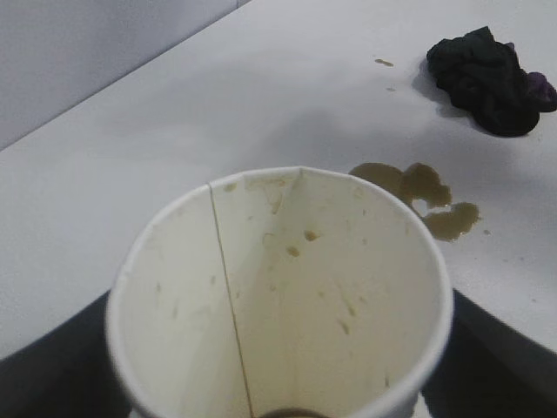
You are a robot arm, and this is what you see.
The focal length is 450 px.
What's the range from the camera to the spot at [523, 131]? About 344 millimeters.
What's the range from the camera to the spot at [207, 285]? About 121 millimeters.
What's the range from the camera to the spot at [146, 69]? About 395 millimeters.
What's the range from the camera to the spot at [269, 91]? About 390 millimeters.
What's the range from the camera to the spot at [540, 111]? About 362 millimeters.
What's the range from the camera to the spot at [265, 275]? About 134 millimeters.
